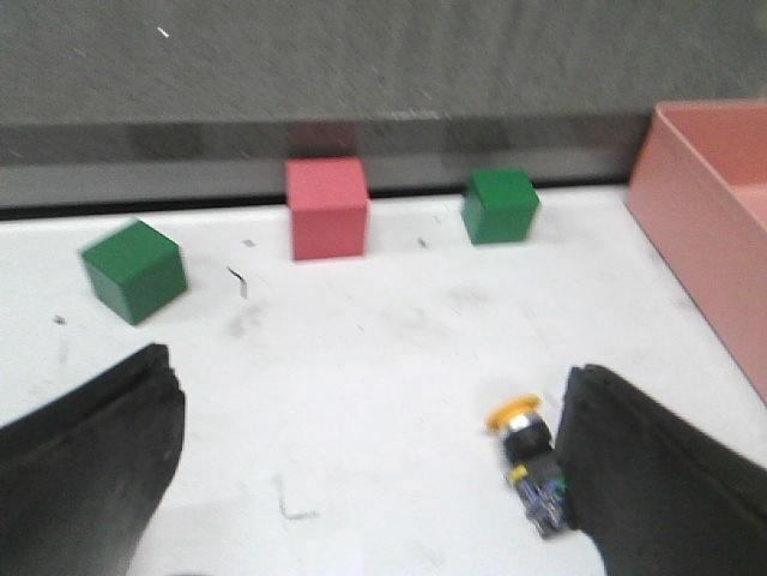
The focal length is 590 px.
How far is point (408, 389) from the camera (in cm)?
40.2
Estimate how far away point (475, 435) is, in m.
0.381
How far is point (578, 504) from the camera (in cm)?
10.1
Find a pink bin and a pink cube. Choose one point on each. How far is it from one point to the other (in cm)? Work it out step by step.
Pink bin: at (699, 180), depth: about 45.0 cm
Pink cube: at (328, 201), depth: about 44.2 cm
Difference in the image plane: about 28.1 cm
Depth difference = 45.0 - 44.2 = 0.8 cm
Total distance = sqrt(difference in the image plane^2 + depth difference^2) = sqrt(28.1^2 + 0.8^2) = 28.1 cm
